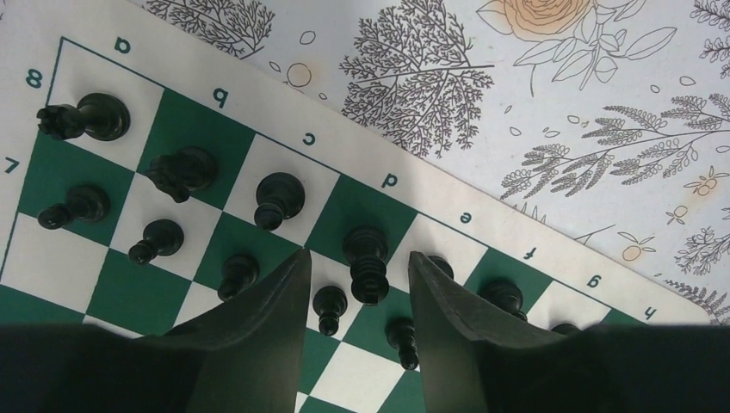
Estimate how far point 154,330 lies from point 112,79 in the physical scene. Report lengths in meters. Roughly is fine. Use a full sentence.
From point 112,79 to point 154,330 it is 0.11 m.

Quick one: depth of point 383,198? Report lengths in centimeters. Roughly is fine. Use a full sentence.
The z-distance from the camera to point 383,198 is 16 cm.

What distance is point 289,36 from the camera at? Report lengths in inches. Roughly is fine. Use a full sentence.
Relative to the camera, point 289,36 sits at a depth of 5 in.

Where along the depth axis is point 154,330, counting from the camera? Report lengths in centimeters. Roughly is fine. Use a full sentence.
From the viewpoint of this photo, point 154,330 is 17 cm away.

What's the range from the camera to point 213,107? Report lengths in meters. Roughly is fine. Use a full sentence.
Point 213,107 lies at roughly 0.14 m from the camera.

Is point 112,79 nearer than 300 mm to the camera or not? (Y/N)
Y.

